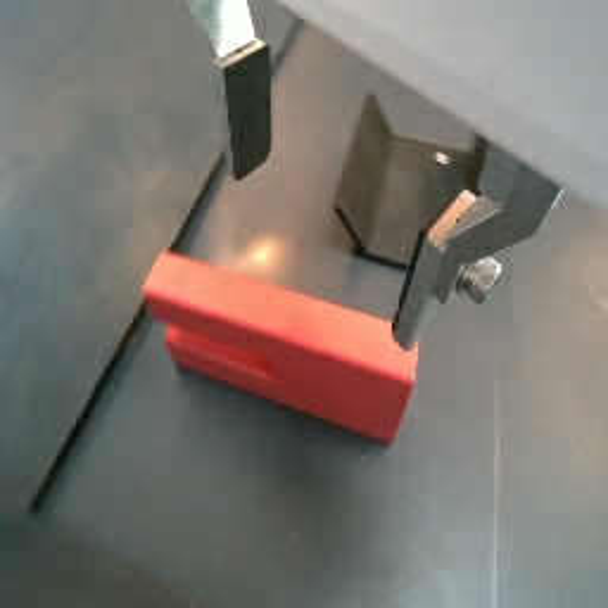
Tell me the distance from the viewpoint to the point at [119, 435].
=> 23.5cm
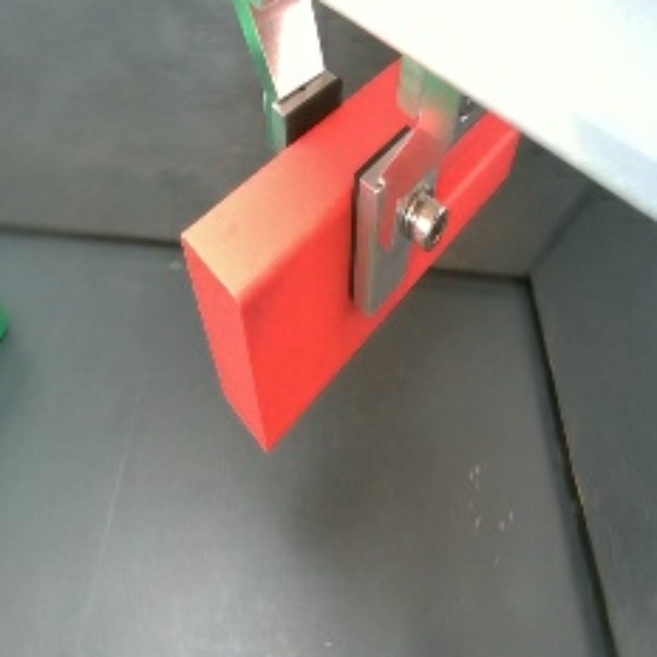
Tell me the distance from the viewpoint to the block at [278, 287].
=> 11.5cm
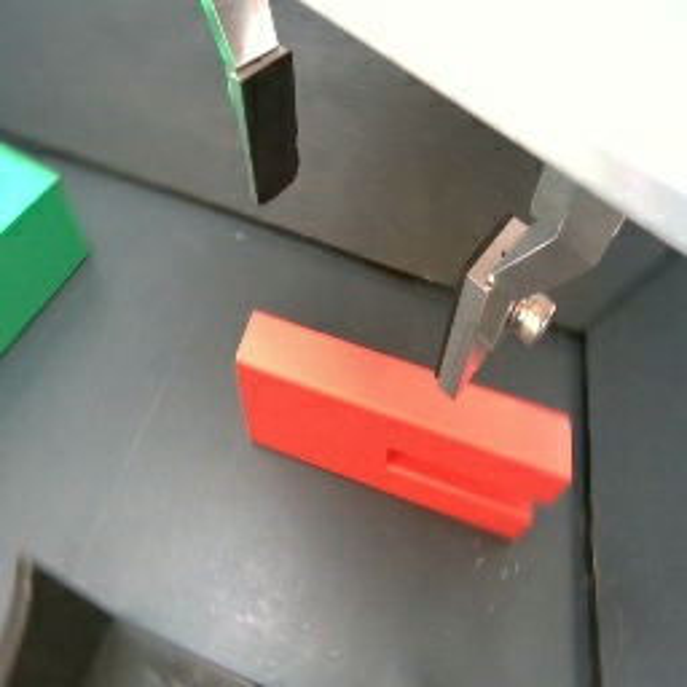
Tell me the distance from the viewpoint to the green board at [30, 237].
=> 25.5cm
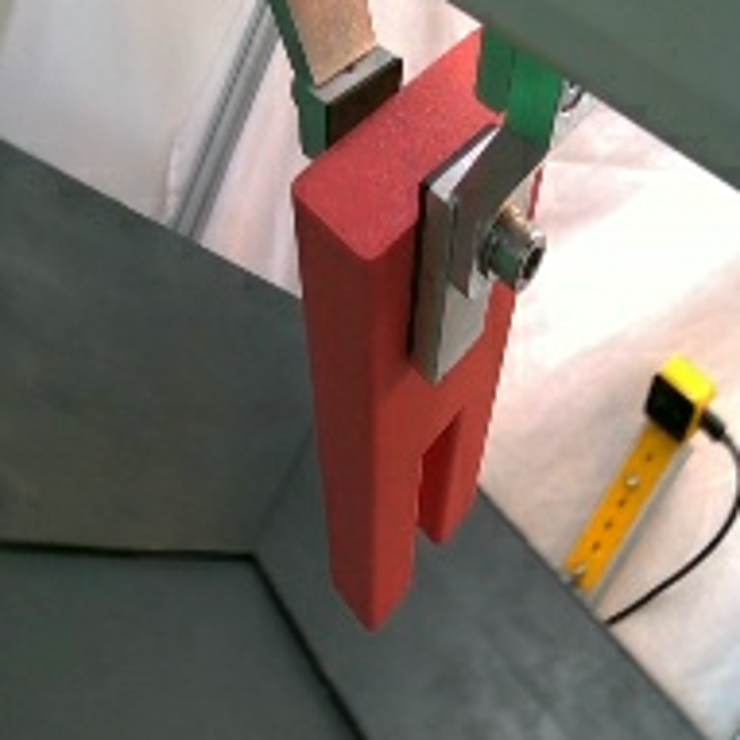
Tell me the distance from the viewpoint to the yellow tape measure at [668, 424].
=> 53.7cm
